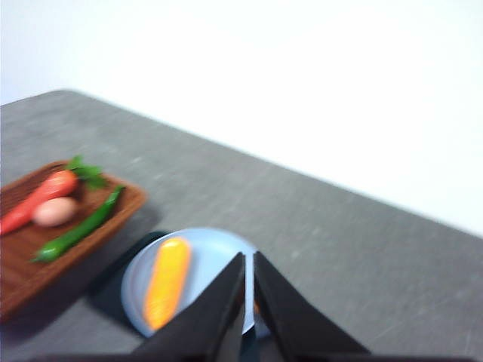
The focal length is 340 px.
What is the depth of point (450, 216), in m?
0.73
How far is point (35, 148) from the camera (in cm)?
73.6
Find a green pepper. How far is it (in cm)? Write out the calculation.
Position in the image: (61, 244)
Endpoints: (39, 261), (118, 198)
Size in the image = √((118 - 39)² + (261 - 198)²) = 101 px
Actual size ≈ 14.9 cm
Distance from the camera = focal length · actual size / size in the image = 340 · 14.9 / 101 = 50.2 cm
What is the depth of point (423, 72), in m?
0.62
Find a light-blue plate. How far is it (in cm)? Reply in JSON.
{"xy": [215, 246], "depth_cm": 55.2}
